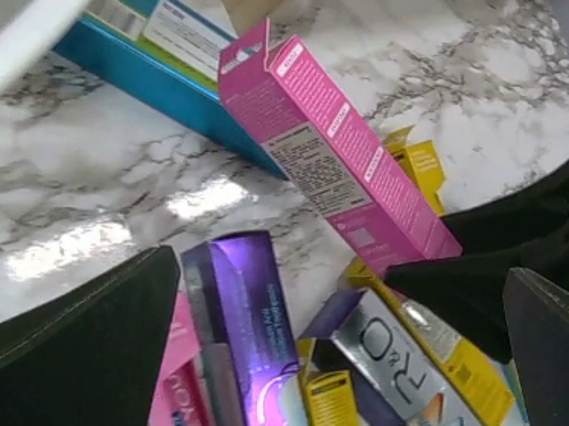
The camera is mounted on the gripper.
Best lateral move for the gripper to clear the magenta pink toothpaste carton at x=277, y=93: right.
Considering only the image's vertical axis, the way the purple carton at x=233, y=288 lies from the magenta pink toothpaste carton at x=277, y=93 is down.
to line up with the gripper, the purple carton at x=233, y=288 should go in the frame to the right.
